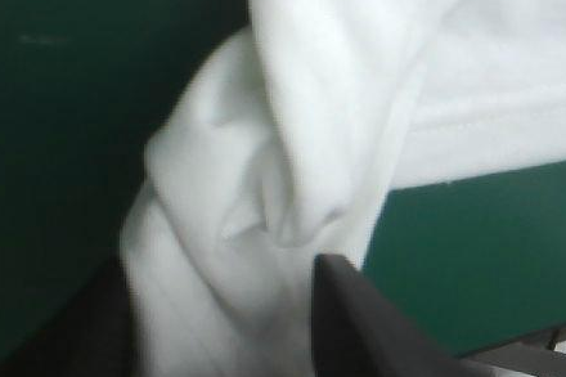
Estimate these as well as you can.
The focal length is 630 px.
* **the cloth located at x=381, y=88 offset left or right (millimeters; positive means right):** 28
